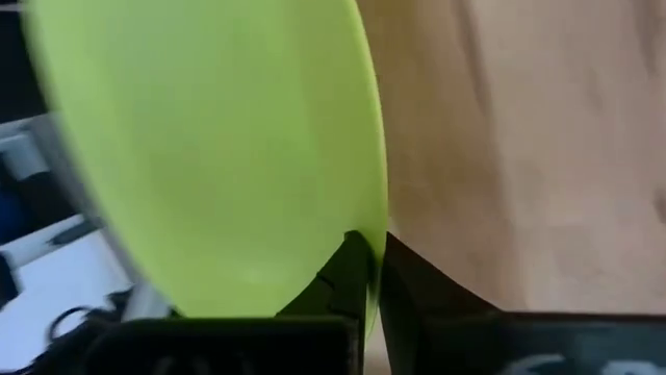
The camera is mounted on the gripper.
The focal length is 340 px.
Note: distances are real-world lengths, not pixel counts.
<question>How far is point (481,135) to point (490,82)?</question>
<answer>approx. 1.7 cm</answer>
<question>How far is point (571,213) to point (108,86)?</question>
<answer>approx. 21.1 cm</answer>
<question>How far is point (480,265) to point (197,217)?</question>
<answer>approx. 14.1 cm</answer>
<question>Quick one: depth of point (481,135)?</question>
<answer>approx. 10.9 cm</answer>
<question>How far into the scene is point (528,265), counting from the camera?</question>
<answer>approx. 12.1 cm</answer>
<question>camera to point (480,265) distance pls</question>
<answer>approx. 13.0 cm</answer>
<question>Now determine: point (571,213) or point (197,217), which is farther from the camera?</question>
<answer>point (197,217)</answer>
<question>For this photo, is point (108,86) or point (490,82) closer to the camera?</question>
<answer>point (490,82)</answer>
